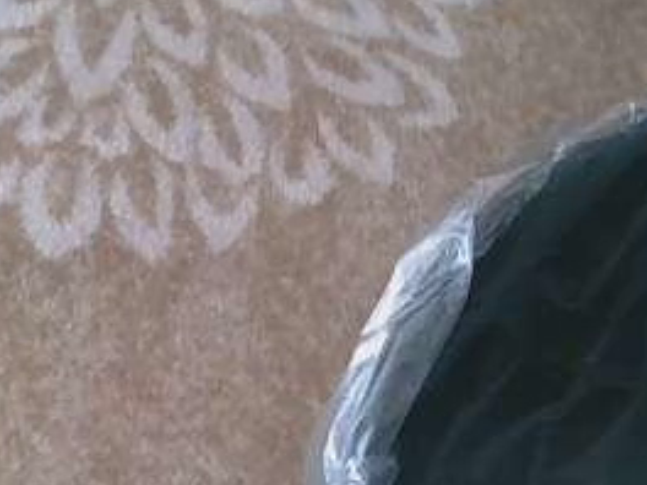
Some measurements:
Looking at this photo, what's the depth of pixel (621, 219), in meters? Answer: 0.229
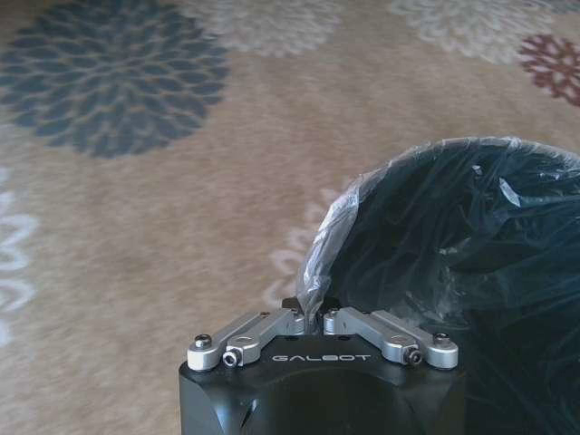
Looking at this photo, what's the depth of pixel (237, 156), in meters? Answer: 0.581
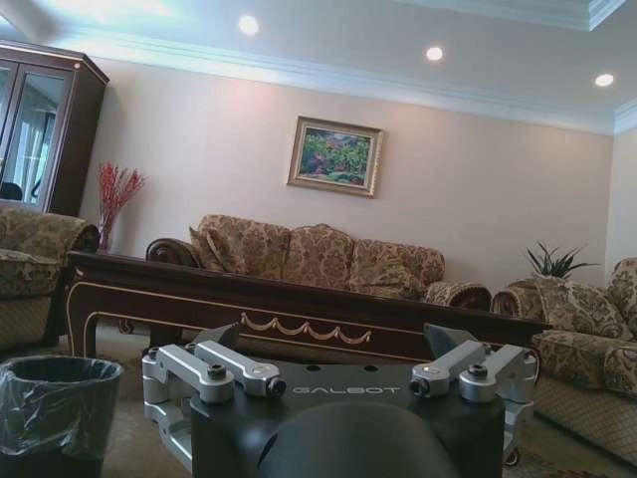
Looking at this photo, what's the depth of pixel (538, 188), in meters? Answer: 3.518
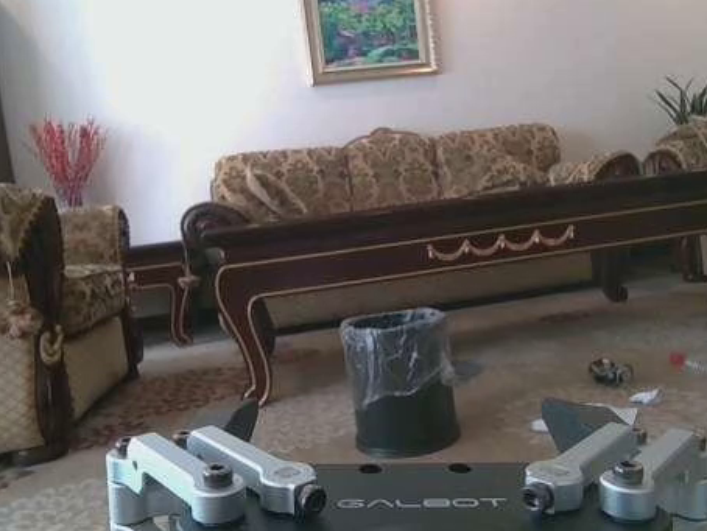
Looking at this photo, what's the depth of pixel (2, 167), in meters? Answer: 3.395
